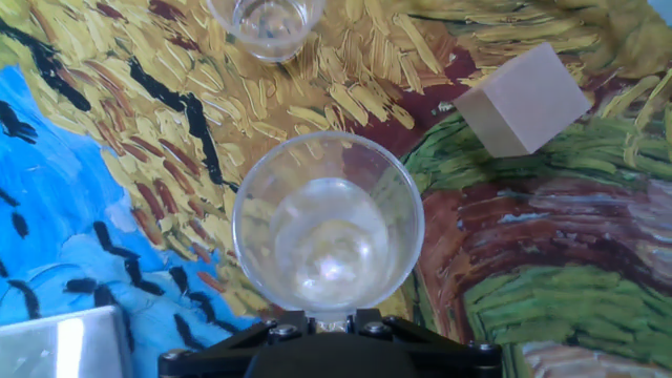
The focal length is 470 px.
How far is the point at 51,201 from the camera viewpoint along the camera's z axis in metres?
0.356

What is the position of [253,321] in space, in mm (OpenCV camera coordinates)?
(-67, 107, 370)

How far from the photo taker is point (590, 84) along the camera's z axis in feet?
1.319

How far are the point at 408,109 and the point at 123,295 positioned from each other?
265 mm

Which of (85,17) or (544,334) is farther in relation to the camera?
(544,334)

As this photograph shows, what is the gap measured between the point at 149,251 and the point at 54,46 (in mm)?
168

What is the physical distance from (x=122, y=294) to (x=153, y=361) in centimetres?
5.7

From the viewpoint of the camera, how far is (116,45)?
14.21 inches

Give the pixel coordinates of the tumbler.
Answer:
[330,231]

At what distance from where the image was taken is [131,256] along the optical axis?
359mm

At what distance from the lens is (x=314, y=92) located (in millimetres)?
377

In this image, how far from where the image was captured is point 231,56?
37.0 centimetres

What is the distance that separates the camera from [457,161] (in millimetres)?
386

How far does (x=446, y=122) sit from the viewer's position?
0.390 metres

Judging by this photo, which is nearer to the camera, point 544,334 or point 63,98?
point 63,98

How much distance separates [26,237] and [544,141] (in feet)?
1.261

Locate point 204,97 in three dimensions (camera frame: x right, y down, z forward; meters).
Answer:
(-0.104, -0.068, 0.368)

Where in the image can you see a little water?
[327,257]

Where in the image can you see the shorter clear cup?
[267,21]
